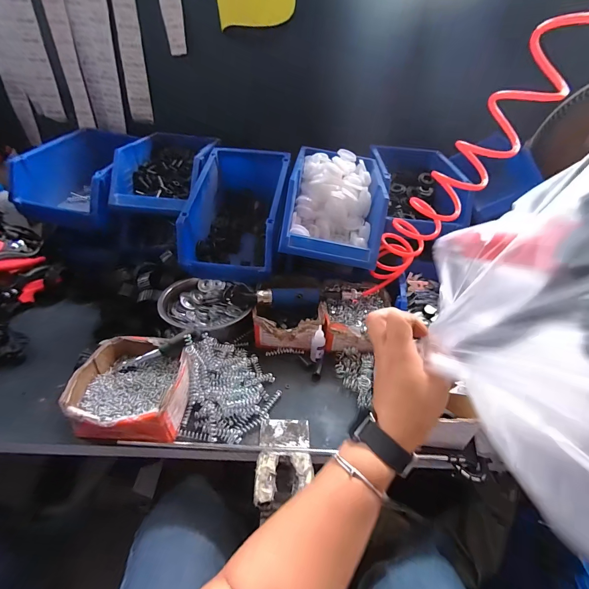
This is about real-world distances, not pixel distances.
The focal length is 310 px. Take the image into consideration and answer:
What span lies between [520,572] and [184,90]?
1.354 meters

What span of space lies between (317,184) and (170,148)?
477 mm

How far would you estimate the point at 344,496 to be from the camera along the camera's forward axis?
0.277 metres

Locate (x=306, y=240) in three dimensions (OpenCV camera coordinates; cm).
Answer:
(2.4, -10.8, 61.1)

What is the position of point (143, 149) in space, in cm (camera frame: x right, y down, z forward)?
(-40.7, -39.0, 83.0)

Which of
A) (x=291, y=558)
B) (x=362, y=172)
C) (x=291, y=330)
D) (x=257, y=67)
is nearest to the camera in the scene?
(x=291, y=558)

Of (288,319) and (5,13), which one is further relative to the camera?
(5,13)

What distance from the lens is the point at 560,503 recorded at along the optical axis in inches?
7.28

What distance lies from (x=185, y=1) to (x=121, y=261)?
0.698 m

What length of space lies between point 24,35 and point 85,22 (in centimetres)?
19.0

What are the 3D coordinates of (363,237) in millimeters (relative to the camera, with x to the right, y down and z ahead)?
(149, -123, 670)

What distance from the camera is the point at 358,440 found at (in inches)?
11.78

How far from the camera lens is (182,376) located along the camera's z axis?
46.9cm

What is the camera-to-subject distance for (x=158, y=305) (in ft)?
1.967

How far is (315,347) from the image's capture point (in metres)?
0.585

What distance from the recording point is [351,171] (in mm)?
735

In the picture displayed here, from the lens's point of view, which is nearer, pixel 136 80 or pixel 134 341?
pixel 134 341

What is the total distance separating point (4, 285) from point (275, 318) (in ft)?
1.876

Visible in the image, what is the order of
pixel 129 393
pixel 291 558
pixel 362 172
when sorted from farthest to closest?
pixel 362 172, pixel 129 393, pixel 291 558

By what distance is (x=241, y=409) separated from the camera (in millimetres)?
491

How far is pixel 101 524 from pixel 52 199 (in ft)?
2.840

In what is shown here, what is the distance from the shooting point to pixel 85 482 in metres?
0.681
